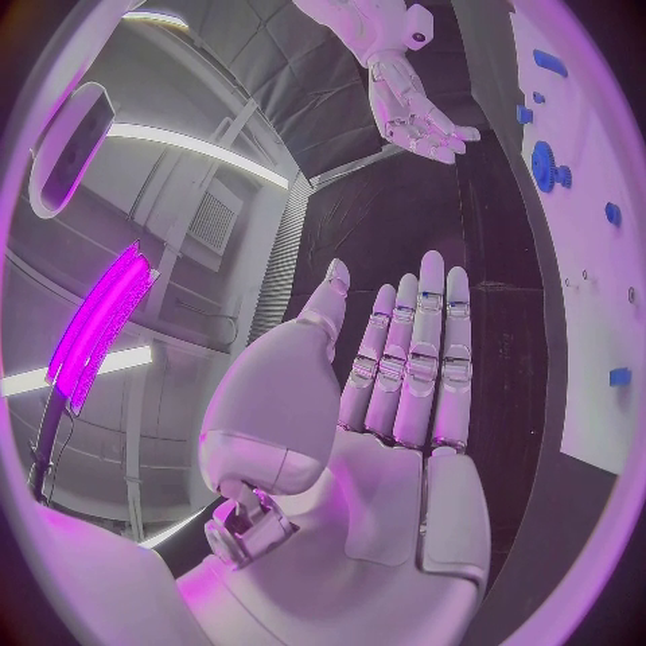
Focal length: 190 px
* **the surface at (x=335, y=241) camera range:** 43.1 in
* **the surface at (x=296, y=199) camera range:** 63.1 in
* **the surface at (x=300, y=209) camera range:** 59.3 in
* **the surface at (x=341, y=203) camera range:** 44.6 in
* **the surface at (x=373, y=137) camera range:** 36.8 in
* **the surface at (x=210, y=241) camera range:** 64.8 in
